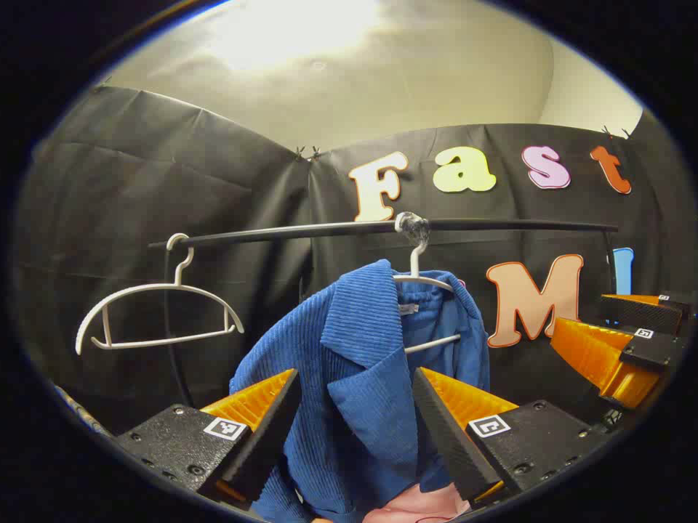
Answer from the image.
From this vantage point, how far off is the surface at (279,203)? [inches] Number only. 38.4
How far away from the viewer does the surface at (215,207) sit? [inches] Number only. 26.1
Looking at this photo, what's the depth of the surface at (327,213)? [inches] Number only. 42.3
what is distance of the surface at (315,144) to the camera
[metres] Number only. 1.304
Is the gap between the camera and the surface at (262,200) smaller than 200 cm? Yes
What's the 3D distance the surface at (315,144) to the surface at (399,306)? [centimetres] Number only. 140.3
